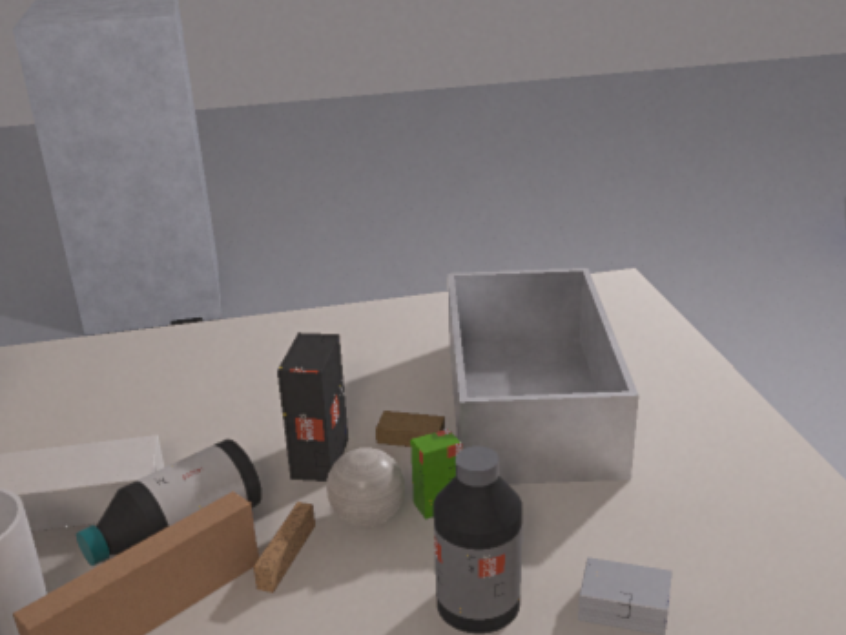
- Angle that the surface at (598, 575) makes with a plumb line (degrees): 90
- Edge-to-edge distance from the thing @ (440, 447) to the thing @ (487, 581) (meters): 0.08
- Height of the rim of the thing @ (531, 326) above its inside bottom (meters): 0.08
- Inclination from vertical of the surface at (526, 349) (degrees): 89
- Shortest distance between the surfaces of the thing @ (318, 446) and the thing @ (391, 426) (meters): 0.03
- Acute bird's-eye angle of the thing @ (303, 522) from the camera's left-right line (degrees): 73
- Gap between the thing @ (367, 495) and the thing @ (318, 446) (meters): 0.03
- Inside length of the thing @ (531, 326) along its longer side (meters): 0.25
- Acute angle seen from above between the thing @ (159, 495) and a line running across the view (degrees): 42
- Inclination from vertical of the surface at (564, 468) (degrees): 0
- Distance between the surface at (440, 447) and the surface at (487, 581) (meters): 0.15
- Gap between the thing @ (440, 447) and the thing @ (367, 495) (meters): 0.01
